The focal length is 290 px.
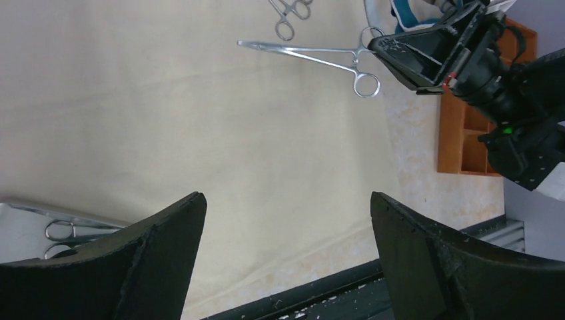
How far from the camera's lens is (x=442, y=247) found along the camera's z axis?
0.080 meters

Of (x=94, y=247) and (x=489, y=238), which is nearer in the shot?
(x=94, y=247)

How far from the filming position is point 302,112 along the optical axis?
0.455 metres

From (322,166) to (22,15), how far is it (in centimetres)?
41.2

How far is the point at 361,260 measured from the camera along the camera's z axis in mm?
518

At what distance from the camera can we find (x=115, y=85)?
1.119 feet

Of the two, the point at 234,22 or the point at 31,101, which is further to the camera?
the point at 234,22

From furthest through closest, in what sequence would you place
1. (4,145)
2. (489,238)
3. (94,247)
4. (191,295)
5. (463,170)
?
(489,238), (463,170), (191,295), (4,145), (94,247)

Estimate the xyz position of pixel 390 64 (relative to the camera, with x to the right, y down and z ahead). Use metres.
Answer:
(0.118, -0.110, 0.328)

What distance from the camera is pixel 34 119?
30.9 cm

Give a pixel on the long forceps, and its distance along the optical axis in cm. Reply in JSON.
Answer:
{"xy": [306, 56], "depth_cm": 45.3}

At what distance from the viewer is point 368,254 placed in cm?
52.5

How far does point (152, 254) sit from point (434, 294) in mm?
87

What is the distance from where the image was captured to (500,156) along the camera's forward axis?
0.350 meters

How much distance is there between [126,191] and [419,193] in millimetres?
519

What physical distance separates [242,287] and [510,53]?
0.757m

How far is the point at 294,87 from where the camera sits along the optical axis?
44.8 centimetres

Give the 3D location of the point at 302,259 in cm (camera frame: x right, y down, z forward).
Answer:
(2.5, 15.9, 46.4)
